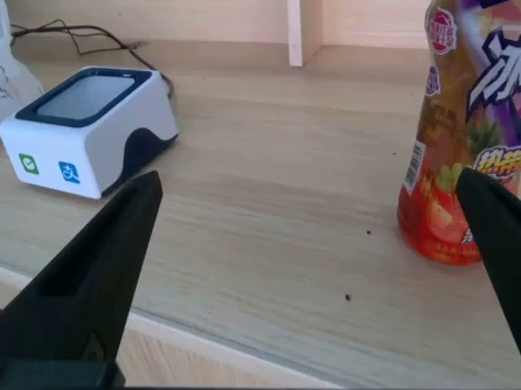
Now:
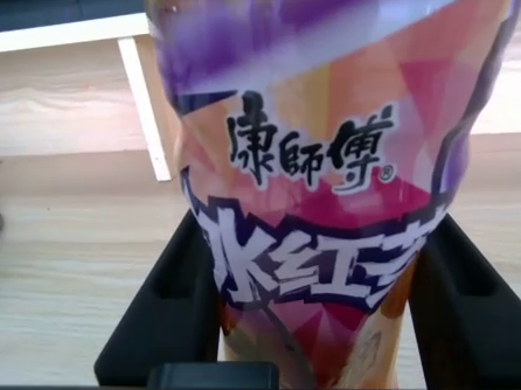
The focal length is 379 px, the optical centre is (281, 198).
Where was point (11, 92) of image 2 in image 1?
out of view
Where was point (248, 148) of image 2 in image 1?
moved
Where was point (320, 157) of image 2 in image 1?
moved
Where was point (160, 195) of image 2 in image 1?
[293, 76]
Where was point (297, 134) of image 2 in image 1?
moved
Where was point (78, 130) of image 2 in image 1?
[216, 19]
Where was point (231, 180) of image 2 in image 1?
moved
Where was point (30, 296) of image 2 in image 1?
[216, 129]
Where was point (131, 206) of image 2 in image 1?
[273, 81]
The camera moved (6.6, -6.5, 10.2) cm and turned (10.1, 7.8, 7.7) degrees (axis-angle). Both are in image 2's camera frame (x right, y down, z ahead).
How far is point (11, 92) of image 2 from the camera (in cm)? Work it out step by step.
In image 1: out of view, so can't triangulate
Depth by eye ≈ 54.0 cm
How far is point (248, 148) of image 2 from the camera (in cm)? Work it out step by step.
In image 1: it moved, so can't triangulate
Depth by eye ≈ 6.2 cm
